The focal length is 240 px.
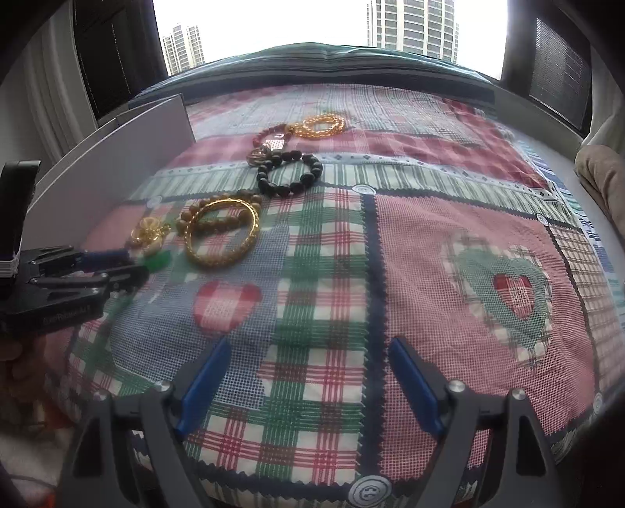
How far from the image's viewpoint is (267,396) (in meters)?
0.118

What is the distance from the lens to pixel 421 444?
94 millimetres

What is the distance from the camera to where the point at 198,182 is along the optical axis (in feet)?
0.847

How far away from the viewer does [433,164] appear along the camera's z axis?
0.247 metres

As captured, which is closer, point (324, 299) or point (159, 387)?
point (159, 387)

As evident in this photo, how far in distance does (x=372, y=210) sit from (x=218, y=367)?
6.58 inches

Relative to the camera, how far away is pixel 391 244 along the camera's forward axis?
0.175m

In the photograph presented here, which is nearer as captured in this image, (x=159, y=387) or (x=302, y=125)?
(x=159, y=387)

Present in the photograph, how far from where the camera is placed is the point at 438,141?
292 millimetres

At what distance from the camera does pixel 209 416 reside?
0.109 meters

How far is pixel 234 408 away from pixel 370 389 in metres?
0.076

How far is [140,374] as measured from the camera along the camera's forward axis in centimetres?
11.9

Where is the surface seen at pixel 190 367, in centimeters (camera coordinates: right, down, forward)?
(-4.5, 3.8, 7.9)

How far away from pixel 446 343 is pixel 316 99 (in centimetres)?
53.3

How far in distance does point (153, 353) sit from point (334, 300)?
0.417ft

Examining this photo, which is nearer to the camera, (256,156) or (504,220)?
(504,220)

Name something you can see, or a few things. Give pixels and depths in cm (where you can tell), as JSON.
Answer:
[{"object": "gold bangle", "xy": [222, 234]}, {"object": "green pendant", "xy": [160, 259], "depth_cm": 18.7}]

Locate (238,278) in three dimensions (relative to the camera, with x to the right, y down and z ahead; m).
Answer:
(-0.050, 0.007, 0.166)
